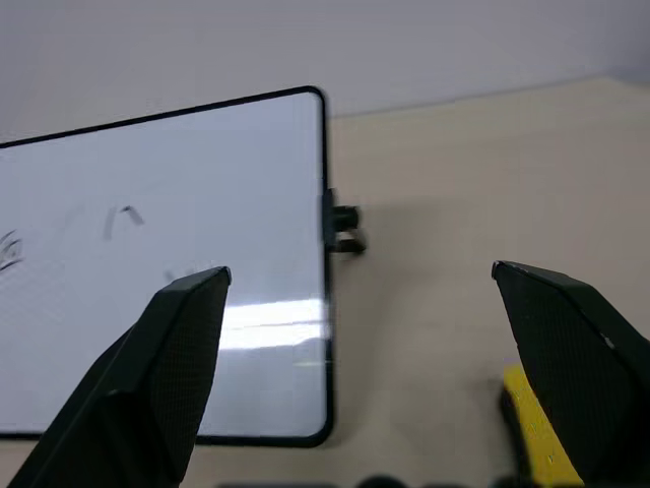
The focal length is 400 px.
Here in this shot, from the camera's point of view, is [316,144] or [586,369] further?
[316,144]

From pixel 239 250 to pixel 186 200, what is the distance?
1.93 inches

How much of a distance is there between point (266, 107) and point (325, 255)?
105 millimetres

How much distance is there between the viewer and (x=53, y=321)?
0.233 m

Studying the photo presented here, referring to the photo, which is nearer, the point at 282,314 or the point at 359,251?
the point at 282,314

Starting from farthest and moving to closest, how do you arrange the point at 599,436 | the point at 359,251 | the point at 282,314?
the point at 359,251
the point at 282,314
the point at 599,436

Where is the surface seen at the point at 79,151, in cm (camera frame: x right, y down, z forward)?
(-16.5, -6.3, 27.4)

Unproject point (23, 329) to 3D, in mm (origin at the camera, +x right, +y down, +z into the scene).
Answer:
(-176, 51, 236)

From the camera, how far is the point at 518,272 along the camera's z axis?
0.095 meters

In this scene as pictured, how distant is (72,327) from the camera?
0.229 meters

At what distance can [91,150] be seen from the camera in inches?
10.68

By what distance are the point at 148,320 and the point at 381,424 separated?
0.188m

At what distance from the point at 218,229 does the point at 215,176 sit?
35mm

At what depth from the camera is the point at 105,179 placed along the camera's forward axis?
10.21 inches

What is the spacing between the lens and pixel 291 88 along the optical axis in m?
0.253

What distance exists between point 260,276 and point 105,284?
0.096 metres

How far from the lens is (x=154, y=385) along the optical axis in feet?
0.207

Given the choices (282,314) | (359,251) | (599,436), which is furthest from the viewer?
(359,251)

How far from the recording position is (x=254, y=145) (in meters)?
0.242

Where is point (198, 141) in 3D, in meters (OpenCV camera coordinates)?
(-0.077, -0.064, 0.253)

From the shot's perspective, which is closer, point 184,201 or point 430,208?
point 184,201

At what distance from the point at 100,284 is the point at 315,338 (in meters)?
0.133

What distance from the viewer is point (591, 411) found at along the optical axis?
0.069 m
